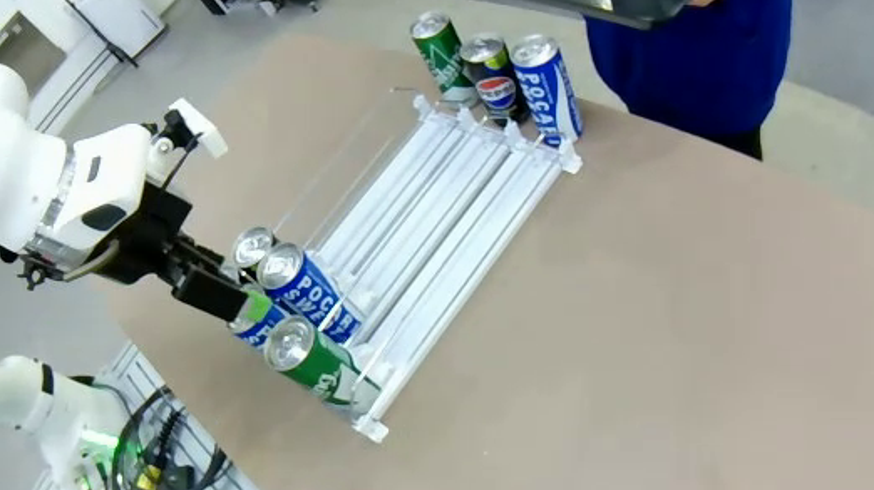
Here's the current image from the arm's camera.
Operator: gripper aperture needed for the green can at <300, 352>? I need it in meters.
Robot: 0.046
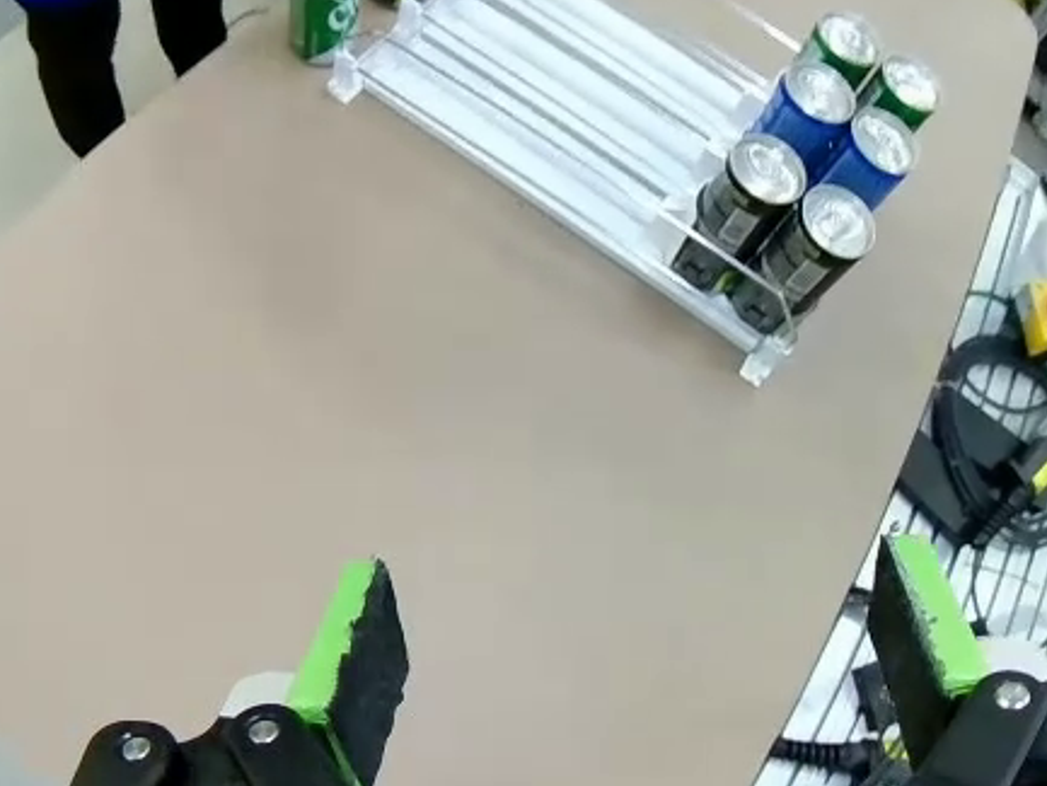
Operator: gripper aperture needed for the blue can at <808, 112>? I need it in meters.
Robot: 0.053
